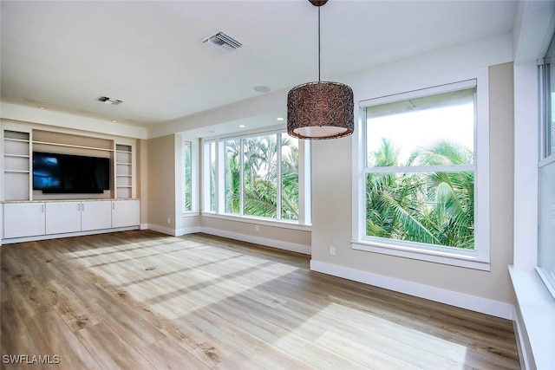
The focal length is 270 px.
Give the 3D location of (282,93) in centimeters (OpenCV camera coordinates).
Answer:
(7, -140, 409)

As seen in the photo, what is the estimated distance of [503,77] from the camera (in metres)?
2.51

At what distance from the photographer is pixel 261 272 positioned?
12.1ft

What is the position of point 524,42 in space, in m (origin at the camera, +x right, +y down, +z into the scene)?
(1.86, -1.08, 2.02)

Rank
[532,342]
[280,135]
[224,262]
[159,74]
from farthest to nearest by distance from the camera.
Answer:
[280,135] > [224,262] > [159,74] > [532,342]

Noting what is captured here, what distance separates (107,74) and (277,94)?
2.32 meters

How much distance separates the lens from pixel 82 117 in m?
5.89

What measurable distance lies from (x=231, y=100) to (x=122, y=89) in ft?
5.50

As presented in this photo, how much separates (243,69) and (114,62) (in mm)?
1527

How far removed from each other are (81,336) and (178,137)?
483cm

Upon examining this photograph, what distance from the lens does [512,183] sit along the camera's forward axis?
2.46 meters

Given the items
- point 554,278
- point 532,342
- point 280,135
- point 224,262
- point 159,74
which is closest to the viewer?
point 532,342

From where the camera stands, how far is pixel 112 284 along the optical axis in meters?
3.22

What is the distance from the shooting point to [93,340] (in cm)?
207

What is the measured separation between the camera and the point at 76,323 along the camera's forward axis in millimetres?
2318

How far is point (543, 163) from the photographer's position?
2.10 meters

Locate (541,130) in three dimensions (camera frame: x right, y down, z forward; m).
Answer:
(2.19, -0.45, 2.22)

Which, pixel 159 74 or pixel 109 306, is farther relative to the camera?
pixel 159 74

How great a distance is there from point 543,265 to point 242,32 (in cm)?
324

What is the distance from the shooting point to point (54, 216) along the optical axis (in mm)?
5711

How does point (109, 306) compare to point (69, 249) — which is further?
point (69, 249)

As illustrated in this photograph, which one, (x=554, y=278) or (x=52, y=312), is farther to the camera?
(x=52, y=312)

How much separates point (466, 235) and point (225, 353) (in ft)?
8.58
